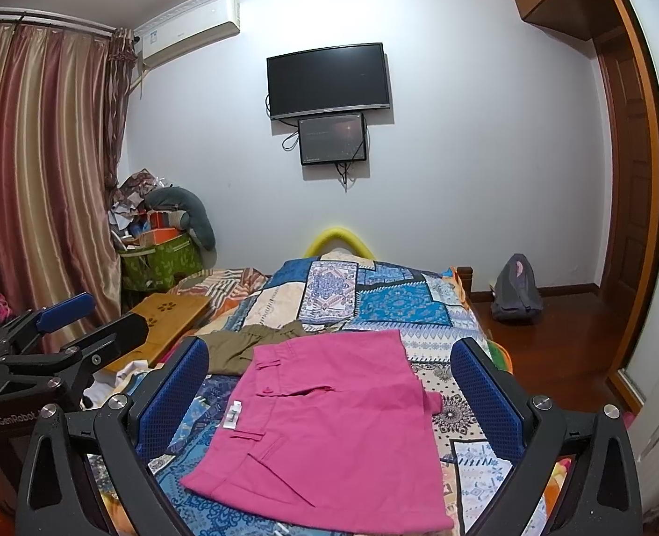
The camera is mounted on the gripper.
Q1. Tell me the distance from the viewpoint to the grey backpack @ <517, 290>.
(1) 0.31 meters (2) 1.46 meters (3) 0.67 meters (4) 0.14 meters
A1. 2

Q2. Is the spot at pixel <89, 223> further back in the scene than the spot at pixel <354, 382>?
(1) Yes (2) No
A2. 1

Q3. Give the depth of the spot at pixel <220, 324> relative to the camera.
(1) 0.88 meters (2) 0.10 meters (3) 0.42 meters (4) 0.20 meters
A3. 1

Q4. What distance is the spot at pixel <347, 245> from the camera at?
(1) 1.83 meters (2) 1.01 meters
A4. 1

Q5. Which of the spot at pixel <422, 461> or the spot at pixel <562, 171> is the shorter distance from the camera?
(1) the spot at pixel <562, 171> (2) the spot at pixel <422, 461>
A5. 2

